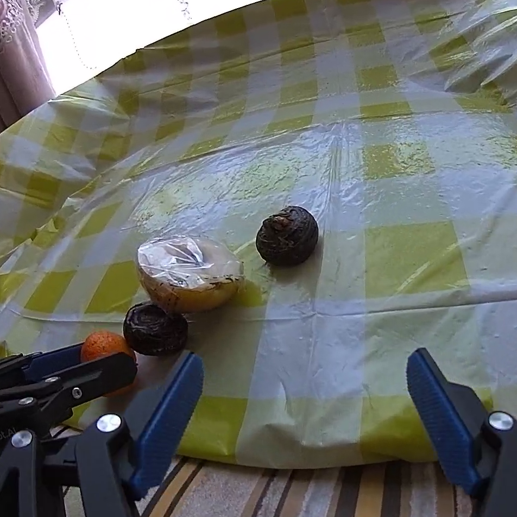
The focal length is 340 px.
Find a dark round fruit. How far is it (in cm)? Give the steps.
Location: (287, 237)
Edge pixels: (260, 254), (315, 221)
Size in the image = √((315 − 260)² + (254 − 221)²) = 64 px
Physical size ≈ 3.9 cm
Distance from the camera = focal length × physical size / size in the image = 340 × 3.9 / 64 = 20.7 cm
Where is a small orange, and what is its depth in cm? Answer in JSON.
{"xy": [100, 342], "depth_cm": 15.8}
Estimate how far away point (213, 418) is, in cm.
14.9
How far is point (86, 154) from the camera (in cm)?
47.5
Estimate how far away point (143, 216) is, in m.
0.313
